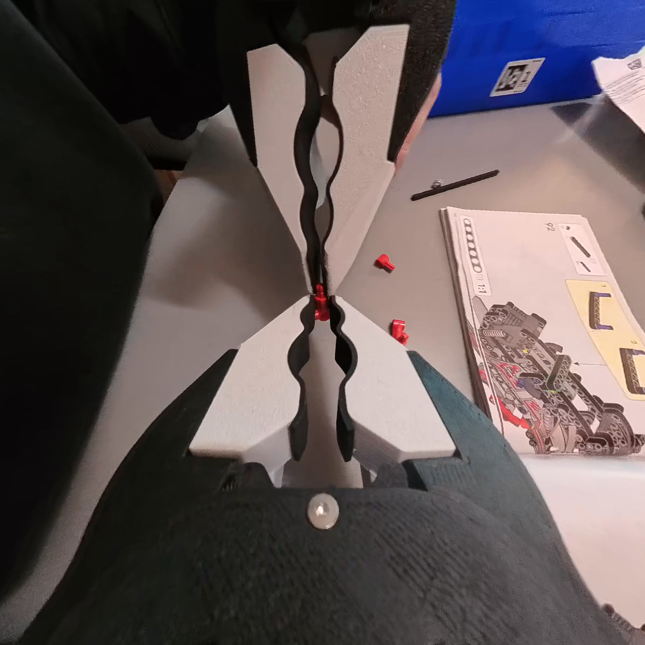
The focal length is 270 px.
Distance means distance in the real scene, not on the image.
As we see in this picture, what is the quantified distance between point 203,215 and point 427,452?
0.819 feet

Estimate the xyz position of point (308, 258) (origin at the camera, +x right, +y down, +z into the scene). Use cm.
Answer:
(-0.7, -3.1, 13.1)

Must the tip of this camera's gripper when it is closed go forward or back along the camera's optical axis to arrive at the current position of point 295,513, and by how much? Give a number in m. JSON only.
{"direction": "back", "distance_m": 0.103}

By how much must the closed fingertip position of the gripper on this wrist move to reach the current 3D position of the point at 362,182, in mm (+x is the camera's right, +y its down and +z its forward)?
(17, -43, -41)

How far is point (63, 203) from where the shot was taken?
0.462ft

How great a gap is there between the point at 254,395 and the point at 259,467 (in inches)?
0.85

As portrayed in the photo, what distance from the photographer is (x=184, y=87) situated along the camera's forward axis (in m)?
0.20

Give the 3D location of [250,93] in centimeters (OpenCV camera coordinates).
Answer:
(-3.0, -9.6, 11.3)

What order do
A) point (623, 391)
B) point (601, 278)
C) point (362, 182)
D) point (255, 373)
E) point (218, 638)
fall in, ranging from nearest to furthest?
point (218, 638), point (255, 373), point (362, 182), point (623, 391), point (601, 278)

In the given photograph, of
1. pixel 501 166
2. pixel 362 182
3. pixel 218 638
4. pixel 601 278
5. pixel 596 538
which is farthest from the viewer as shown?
pixel 501 166

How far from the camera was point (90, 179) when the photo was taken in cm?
15.6

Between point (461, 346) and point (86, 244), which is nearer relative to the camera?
point (86, 244)

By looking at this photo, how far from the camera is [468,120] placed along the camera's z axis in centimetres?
30.2

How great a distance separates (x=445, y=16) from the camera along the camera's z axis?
89 millimetres

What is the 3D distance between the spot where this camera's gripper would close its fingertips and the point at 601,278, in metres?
0.23

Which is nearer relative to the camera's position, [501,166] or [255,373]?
[255,373]

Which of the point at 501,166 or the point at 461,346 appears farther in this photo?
the point at 501,166

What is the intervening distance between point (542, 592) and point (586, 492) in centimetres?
15.2

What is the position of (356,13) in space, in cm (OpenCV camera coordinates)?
(1.2, -10.8, 9.5)

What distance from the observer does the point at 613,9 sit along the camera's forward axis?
0.24 meters

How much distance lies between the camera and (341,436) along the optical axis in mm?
148

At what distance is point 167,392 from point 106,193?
5.12 inches

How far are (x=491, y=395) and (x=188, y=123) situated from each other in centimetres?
31.7

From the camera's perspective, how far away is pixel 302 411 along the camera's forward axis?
7.5 cm

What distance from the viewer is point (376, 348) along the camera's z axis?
0.313 ft

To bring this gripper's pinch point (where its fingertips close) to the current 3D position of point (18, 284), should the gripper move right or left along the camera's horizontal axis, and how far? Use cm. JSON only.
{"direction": "left", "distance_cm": 13.6}

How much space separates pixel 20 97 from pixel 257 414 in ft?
0.59
